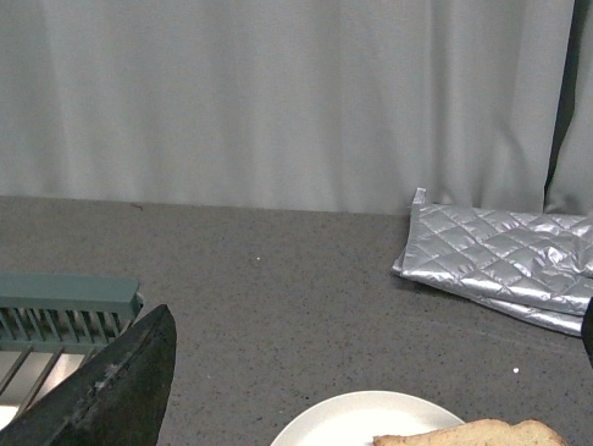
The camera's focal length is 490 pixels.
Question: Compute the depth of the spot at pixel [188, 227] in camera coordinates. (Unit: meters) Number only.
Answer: 0.632

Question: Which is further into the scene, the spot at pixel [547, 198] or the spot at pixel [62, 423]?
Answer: spot at pixel [547, 198]

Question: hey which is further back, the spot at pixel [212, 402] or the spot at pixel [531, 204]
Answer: spot at pixel [531, 204]

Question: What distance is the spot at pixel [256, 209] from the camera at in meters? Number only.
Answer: 0.668

